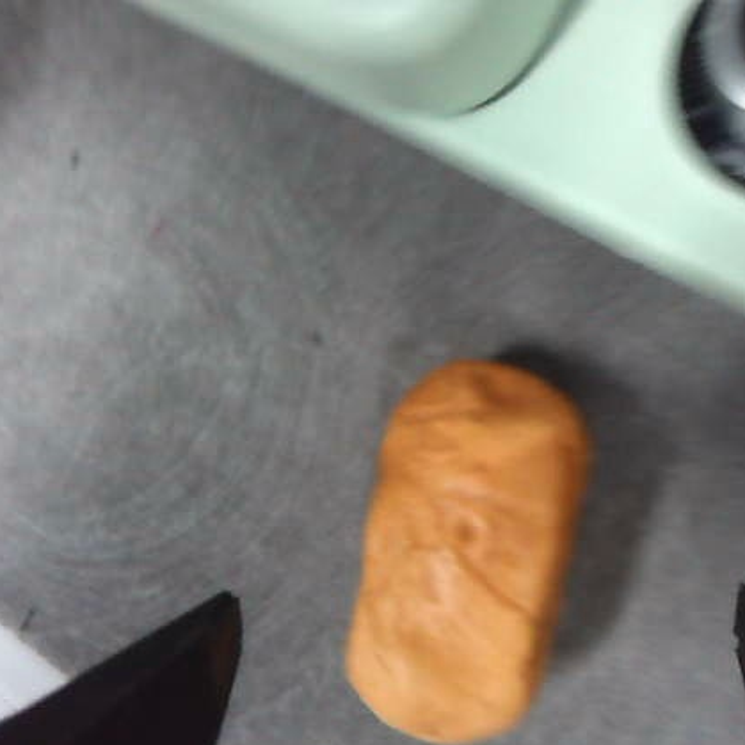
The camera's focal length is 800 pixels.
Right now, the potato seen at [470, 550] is 5.7 centimeters from the gripper tips.
